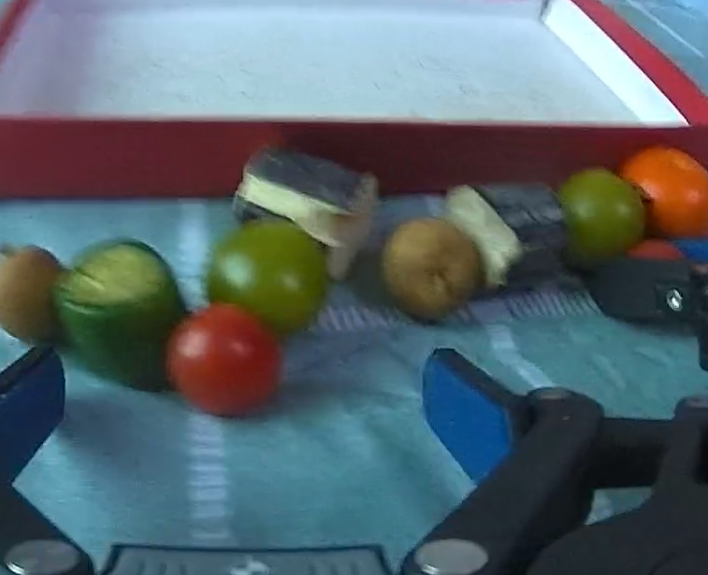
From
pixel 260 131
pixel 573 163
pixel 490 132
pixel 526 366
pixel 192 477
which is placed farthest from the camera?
pixel 573 163

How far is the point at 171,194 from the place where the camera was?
23.3 cm

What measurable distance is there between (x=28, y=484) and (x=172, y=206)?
0.119 metres

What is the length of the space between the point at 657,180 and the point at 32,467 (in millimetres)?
226

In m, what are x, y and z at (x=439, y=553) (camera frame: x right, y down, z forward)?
(0.009, 0.027, 0.068)

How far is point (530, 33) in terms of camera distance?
0.403 metres

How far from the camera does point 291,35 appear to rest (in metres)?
0.351

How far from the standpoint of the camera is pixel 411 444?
0.170 metres

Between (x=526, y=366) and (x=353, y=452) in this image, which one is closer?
(x=353, y=452)

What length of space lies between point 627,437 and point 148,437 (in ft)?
0.368

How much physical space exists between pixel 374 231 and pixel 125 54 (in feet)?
0.550

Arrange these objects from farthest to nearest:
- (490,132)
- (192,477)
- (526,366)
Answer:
1. (490,132)
2. (526,366)
3. (192,477)

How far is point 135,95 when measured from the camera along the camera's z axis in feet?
0.928

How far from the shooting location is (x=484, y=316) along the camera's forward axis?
0.216 m

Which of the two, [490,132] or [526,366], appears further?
[490,132]

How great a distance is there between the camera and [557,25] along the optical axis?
406 mm

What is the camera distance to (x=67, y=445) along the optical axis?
6.11 inches

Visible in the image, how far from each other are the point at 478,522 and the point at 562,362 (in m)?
0.136

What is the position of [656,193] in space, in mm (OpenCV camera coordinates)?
(113, -31, 241)

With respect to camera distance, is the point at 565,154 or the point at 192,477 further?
the point at 565,154

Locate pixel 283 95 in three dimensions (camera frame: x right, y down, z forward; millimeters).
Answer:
(-30, -85, 301)

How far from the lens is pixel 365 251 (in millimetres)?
230

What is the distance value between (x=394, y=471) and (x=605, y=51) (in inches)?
11.84
